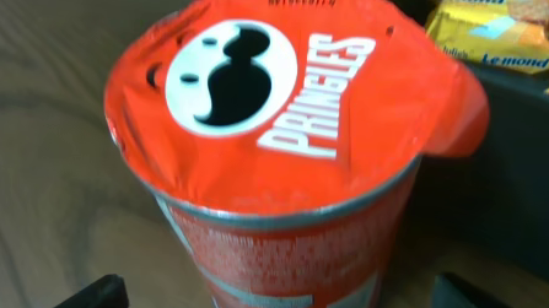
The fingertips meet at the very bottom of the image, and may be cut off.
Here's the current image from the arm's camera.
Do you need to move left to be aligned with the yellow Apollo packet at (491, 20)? No.
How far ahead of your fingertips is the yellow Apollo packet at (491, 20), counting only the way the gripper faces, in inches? 6 inches.
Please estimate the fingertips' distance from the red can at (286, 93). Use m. 0.05 metres.
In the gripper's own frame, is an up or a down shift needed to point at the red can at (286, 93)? Up.
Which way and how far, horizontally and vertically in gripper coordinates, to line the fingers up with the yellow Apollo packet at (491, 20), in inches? Right by 4 inches, up by 2 inches.
